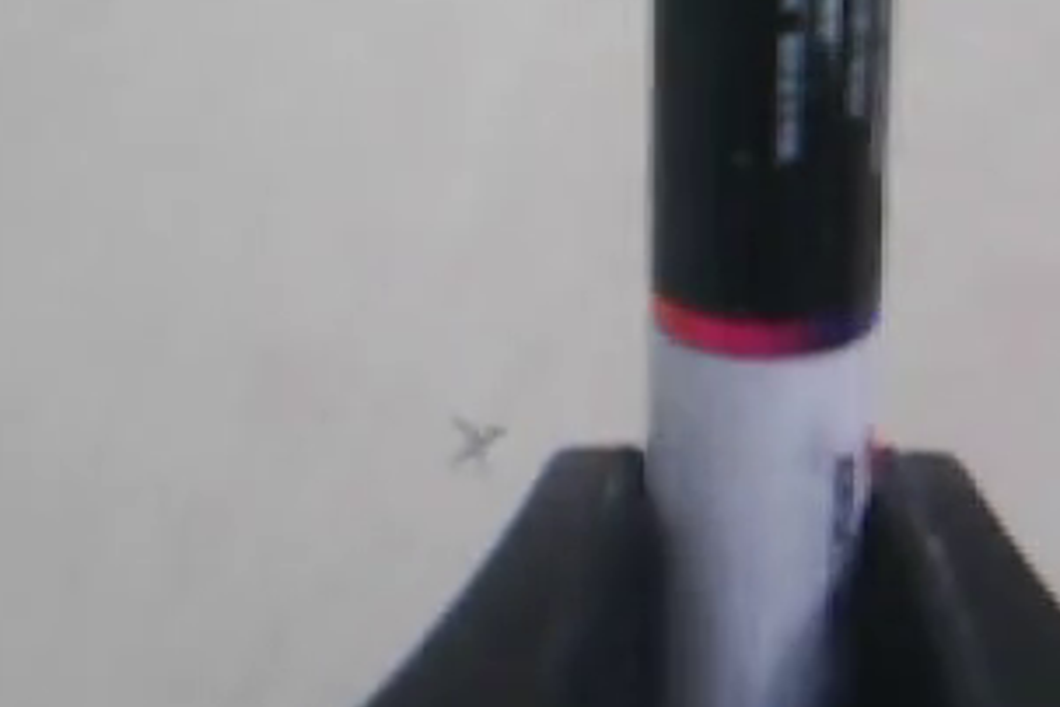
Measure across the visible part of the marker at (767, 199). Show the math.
Physical size ≈ 1.3 cm
Opposite edges: (651, 198), (882, 200)
Size in pixels = √((882 − 651)² + (200 − 198)²) = 231 px
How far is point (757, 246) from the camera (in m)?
0.093
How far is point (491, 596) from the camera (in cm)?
9.4
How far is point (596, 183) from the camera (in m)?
0.230
